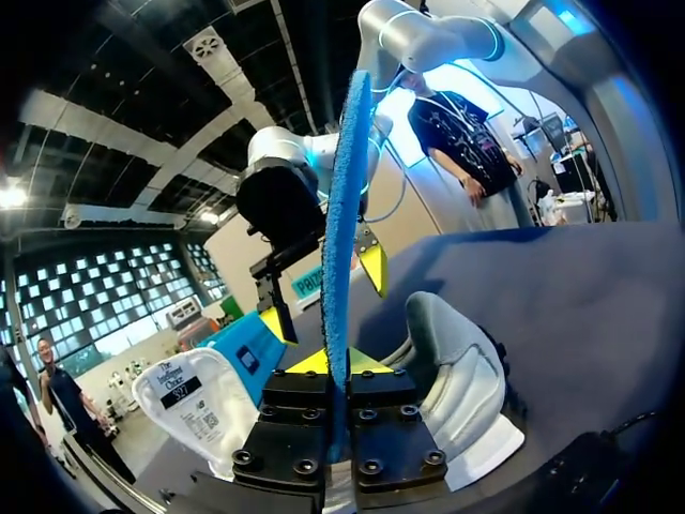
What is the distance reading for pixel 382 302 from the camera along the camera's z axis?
1.739ft

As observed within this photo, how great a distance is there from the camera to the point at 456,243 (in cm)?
58.6

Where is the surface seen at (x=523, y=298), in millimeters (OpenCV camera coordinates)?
(226, 44, 209)

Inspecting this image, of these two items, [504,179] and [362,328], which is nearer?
[362,328]

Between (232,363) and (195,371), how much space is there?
0.29 metres

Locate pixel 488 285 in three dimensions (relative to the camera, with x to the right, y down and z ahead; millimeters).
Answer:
(228, 36, 295)

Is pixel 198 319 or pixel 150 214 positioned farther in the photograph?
pixel 150 214

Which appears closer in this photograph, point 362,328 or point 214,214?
point 362,328

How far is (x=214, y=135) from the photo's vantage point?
4644 mm

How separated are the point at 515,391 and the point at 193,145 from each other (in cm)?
669.1

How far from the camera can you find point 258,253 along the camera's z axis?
237.9 centimetres

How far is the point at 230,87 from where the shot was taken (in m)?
3.53

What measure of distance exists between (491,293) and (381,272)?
20.8cm

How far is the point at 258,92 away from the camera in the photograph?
4130 mm

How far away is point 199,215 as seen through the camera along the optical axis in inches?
260.01

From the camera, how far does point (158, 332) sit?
4.63 meters

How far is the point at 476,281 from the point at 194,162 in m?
7.00
